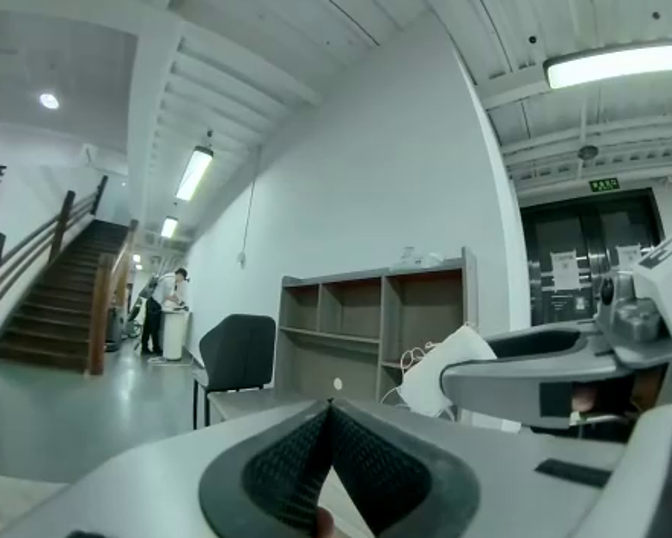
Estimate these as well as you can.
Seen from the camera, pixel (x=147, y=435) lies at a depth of 0.93 m.
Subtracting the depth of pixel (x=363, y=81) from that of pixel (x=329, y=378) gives -0.24 m.
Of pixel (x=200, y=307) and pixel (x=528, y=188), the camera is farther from pixel (x=200, y=307).
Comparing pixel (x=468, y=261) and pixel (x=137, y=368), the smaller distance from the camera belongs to pixel (x=468, y=261).
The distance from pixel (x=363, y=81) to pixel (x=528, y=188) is 2.43 m.
